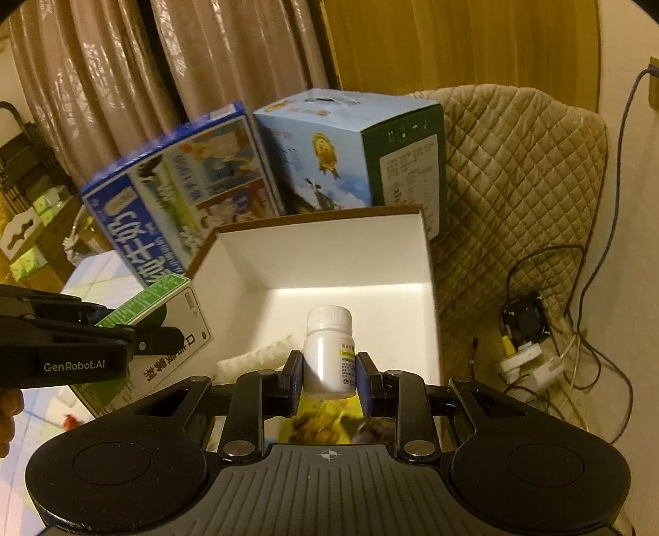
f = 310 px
- Estimate the white bottle @ [328, 349]'s real width, not how big it looks in the image. Give it in cm. Reply in plain English.
- About 2.3 cm.
- Whats the length of the white bottle @ [328, 349]
Give it in cm. Reply in plain English.
- Roughly 4.3 cm.
- What's the depth of the cardboard box @ [156, 203] in this frame, in cm? Reply in plain English.
- Looks like 39.5 cm.
